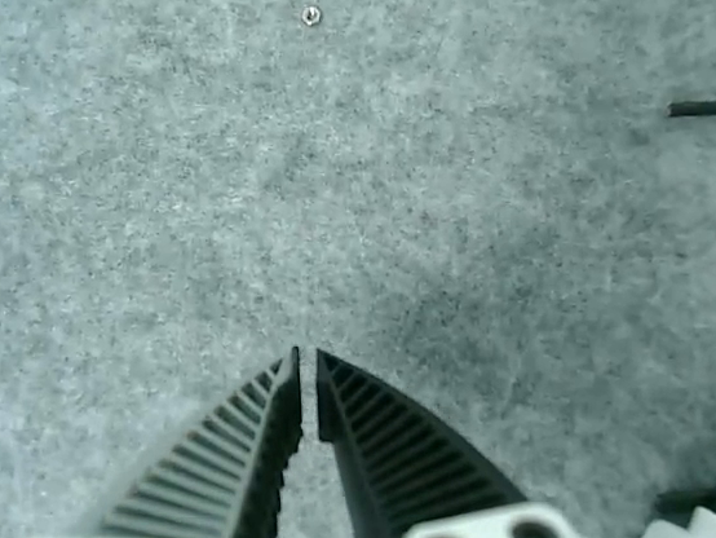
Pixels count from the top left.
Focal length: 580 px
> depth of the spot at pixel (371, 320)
16.8 centimetres
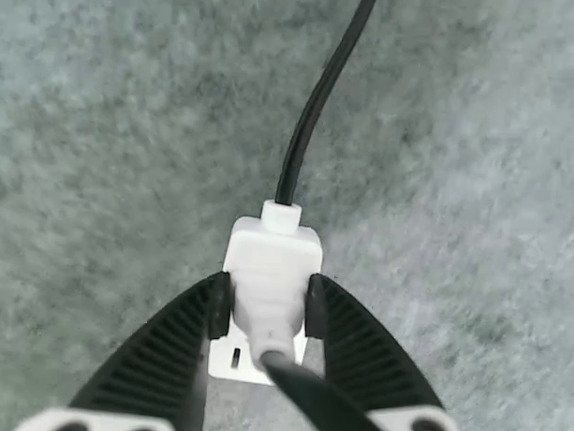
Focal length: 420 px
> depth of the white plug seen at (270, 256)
11.6 centimetres
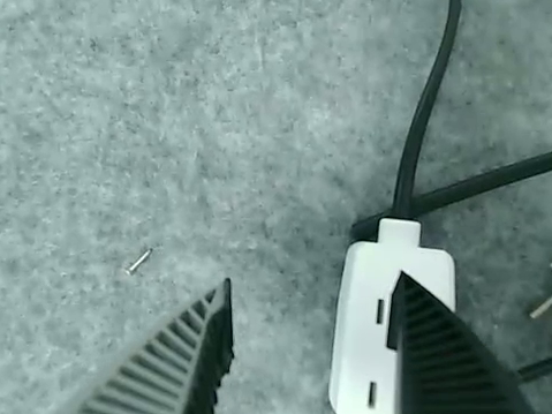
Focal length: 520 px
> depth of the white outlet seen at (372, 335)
13.7 centimetres
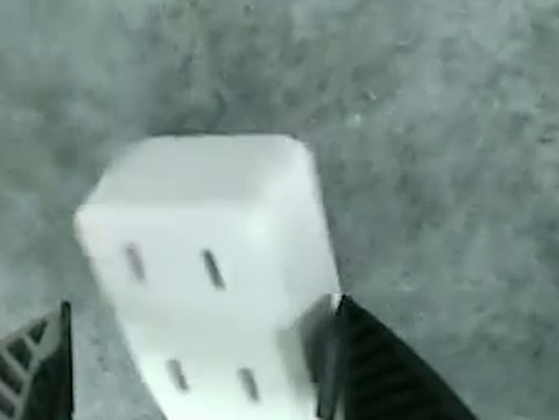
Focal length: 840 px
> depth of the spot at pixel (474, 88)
12.6 centimetres
